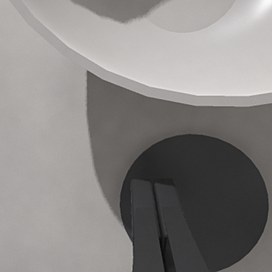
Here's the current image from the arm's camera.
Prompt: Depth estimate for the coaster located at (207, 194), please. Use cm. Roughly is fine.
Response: About 12 centimeters

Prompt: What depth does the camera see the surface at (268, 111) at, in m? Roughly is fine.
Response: About 0.12 meters

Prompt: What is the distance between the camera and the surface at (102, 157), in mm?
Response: About 128 millimeters

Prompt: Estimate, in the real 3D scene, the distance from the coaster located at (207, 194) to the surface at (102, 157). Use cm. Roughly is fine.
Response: About 7 centimeters

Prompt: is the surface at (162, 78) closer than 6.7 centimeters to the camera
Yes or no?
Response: No

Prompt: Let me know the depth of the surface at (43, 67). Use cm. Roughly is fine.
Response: About 12 centimeters

